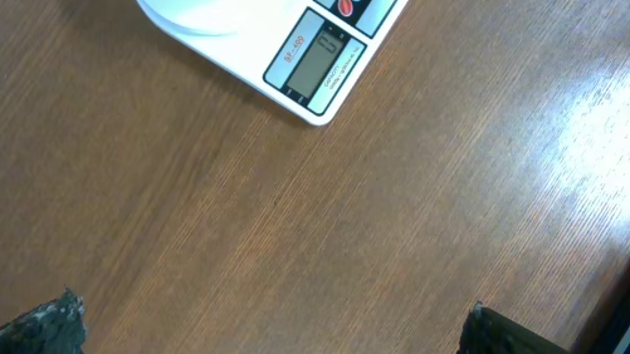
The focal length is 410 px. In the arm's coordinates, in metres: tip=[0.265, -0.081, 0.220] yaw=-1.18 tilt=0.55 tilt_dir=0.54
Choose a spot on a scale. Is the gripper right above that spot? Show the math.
Scale: pixel (293, 35)
Spot straight below the gripper: (304, 248)
Error right in the image ≈ -0.008 m
Error up in the image ≈ 0.164 m
Image right, in the arm's axes = (cos(yaw), sin(yaw)) = (cos(-1.18), sin(-1.18)) = (0.381, -0.925)
Image up, in the arm's axes = (-sin(yaw), cos(yaw)) = (0.925, 0.381)
Move = error right × image right + error up × image up = -0.008 × (0.381, -0.925) + 0.164 × (0.925, 0.381) = (0.149, 0.070) m
New position = tip + move = (0.265, -0.081) + (0.149, 0.070) = (0.414, -0.011) m
Length of the move = √(0.149² + 0.070²) = 0.165 m
Lined up (within 0.02 m)? 0.165 ≥ 0.02, so no
